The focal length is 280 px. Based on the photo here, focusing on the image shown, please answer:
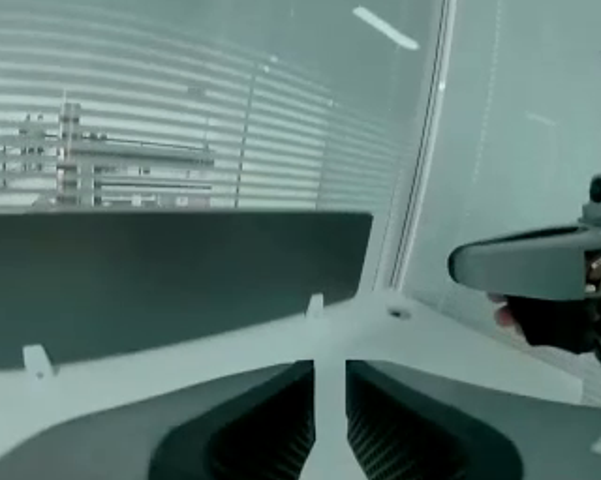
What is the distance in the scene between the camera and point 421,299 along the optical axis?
870 millimetres

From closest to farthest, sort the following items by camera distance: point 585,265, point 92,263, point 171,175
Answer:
point 585,265 < point 92,263 < point 171,175

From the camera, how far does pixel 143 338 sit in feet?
1.45

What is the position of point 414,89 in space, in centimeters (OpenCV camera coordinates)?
(32.0, -43.6, 70.7)

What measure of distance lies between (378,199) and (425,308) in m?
0.37

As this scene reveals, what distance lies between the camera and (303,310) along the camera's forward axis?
25.77 inches

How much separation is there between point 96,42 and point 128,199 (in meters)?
0.23

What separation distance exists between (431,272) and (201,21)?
0.87 meters

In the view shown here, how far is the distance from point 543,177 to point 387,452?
0.78 m

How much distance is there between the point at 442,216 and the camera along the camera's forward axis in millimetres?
797

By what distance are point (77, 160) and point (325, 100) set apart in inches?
18.06

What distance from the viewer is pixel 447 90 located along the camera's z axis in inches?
28.71

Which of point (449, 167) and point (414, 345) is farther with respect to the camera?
point (449, 167)

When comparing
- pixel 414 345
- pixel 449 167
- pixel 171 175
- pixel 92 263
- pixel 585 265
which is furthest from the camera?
pixel 449 167

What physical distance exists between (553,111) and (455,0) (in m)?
0.49

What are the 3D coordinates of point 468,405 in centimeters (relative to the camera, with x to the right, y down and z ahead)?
(4.3, 4.4, 6.1)

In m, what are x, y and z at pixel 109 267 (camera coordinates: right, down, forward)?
(-0.278, 0.041, 0.378)

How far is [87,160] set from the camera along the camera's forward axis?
341mm

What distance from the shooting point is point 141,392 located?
15.00 inches

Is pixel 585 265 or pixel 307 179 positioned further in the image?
pixel 307 179

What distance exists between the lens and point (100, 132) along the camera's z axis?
34.0 cm

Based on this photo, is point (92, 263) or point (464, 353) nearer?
point (92, 263)

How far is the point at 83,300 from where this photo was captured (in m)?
0.37
